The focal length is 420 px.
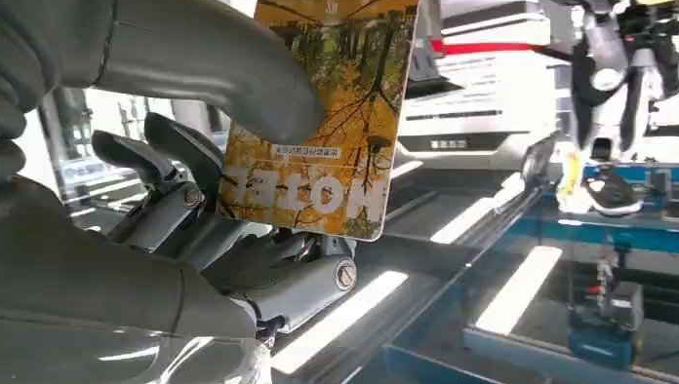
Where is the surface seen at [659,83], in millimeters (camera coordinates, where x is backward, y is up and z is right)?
(-3425, 864, 2524)

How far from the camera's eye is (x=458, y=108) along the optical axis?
6637 mm

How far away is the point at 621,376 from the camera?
2.136 m

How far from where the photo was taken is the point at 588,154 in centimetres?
178.0

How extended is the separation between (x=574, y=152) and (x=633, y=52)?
44.8cm

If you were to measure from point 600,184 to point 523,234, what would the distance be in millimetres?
2341

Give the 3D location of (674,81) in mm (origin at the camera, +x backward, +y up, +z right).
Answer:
(-3371, 864, 2600)

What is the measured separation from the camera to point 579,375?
2.247 metres

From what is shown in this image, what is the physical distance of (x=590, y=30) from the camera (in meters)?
1.612

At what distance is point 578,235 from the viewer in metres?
4.023

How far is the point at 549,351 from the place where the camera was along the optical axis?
7.666 ft

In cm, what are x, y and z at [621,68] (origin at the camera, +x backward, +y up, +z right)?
(-159.4, 45.9, 104.4)

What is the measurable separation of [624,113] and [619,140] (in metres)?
0.107

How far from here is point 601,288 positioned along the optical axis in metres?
2.145

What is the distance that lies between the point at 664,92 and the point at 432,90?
10.074 ft

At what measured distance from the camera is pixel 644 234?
3714 mm
